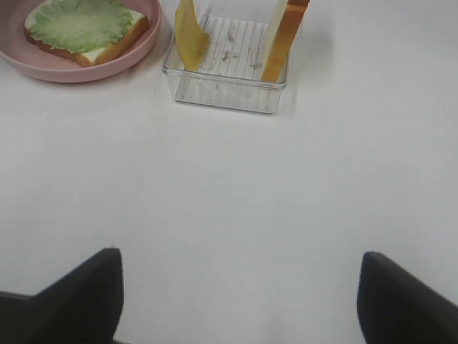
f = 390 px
Q1. In the camera image, the cheese at (192, 39) is absent from which side of the bread at (99, 55): right or left?
A1. left

Q2. One person says the bread at (99, 55) is left of the cheese at (192, 39) in the camera view; another says right. Which word did the mistaken person use: left or right?
A2. right

